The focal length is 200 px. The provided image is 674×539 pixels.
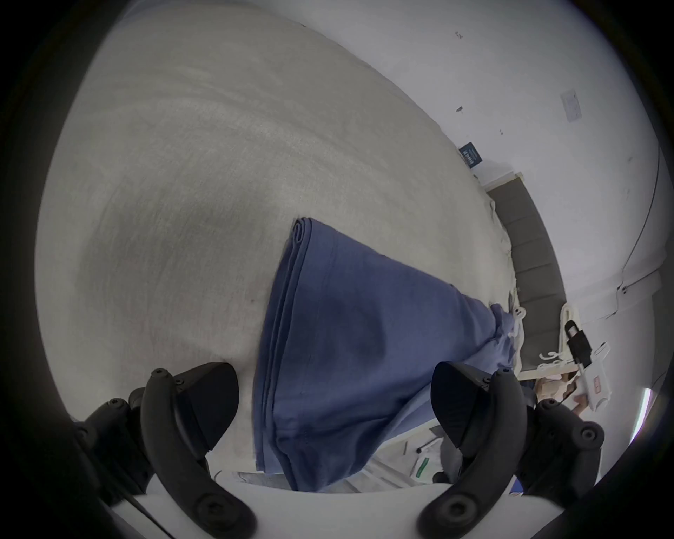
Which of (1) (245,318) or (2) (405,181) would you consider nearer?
(1) (245,318)

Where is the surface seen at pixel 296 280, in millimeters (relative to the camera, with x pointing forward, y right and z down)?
(114, -24, 6)

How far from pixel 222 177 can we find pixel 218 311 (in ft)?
0.267

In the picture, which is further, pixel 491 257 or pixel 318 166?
pixel 491 257

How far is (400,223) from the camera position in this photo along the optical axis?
0.208 m

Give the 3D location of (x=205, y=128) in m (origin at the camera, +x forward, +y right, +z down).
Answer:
(0.098, -0.095, -0.102)

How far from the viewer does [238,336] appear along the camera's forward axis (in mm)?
91

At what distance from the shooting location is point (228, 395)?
0.228 feet

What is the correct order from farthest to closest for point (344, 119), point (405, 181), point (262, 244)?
point (405, 181) > point (344, 119) > point (262, 244)

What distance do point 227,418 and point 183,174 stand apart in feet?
0.439

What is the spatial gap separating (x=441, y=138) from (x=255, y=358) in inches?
36.75

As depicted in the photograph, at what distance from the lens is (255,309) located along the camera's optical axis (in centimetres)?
10.0

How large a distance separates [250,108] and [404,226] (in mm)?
199

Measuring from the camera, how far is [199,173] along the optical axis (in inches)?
3.66

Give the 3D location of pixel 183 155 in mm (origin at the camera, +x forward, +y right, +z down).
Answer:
(87, -98, -73)

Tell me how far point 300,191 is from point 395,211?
11.7cm

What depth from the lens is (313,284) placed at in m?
0.120

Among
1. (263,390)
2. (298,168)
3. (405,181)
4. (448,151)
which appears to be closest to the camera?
(263,390)

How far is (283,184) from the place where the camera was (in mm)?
128

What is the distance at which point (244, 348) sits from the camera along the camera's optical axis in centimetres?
9.2

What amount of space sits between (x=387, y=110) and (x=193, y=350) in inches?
18.82

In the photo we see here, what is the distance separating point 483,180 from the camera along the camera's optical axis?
3.481 feet

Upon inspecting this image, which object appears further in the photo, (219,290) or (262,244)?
(262,244)
